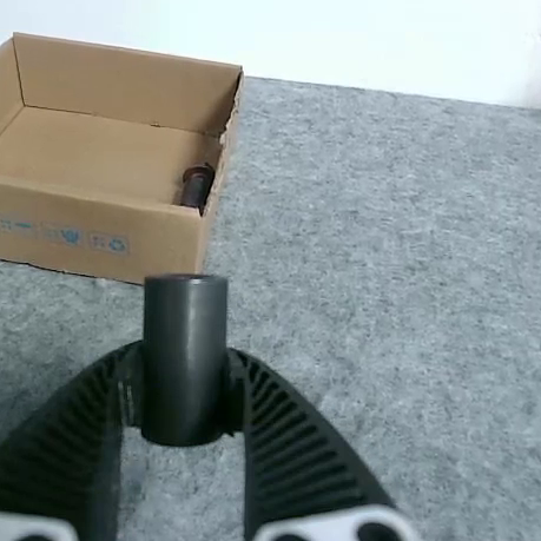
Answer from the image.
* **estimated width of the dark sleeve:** 0.020m
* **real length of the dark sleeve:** 0.037m
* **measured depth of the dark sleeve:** 0.115m
